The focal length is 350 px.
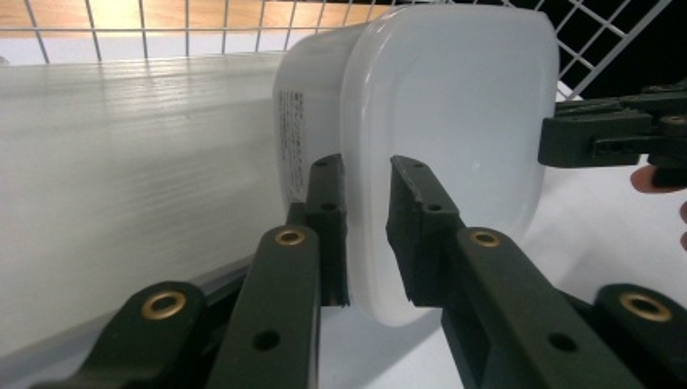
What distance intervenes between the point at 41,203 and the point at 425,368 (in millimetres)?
188

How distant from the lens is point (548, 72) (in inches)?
6.51

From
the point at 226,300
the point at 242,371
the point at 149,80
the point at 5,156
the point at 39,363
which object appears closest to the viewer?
the point at 242,371

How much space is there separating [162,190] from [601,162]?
0.211 meters

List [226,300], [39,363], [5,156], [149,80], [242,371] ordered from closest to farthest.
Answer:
1. [242,371]
2. [226,300]
3. [39,363]
4. [5,156]
5. [149,80]

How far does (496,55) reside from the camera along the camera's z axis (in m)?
0.146

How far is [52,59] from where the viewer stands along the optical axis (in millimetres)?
201

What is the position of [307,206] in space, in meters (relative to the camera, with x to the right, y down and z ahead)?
(-0.009, 0.003, 0.084)

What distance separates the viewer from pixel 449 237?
0.261 ft

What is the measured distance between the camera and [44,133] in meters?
0.168

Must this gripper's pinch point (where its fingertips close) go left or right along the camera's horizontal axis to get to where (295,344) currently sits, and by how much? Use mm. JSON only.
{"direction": "left", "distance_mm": 17}

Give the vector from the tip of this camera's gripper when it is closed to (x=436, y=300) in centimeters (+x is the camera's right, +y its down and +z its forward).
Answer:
(1.3, 2.5, -2.4)

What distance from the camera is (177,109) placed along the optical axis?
0.204 m

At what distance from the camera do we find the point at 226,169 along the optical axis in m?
0.188

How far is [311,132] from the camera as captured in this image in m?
0.135

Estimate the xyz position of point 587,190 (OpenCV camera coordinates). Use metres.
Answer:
(0.227, -0.004, 0.325)

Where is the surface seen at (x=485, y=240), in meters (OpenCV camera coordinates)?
(0.031, 0.010, 0.077)

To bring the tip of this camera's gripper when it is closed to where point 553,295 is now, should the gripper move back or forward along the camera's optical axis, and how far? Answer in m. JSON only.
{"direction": "back", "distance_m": 0.053}

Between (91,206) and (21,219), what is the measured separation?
23mm

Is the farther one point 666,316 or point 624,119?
point 624,119

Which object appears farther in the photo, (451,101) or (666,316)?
(451,101)

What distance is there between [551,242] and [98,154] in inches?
11.66

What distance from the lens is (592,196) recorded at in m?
0.321

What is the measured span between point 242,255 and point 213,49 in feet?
0.558

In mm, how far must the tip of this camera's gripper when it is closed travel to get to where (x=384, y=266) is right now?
26

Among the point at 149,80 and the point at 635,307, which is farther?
the point at 149,80

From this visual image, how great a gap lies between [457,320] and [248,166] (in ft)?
0.487
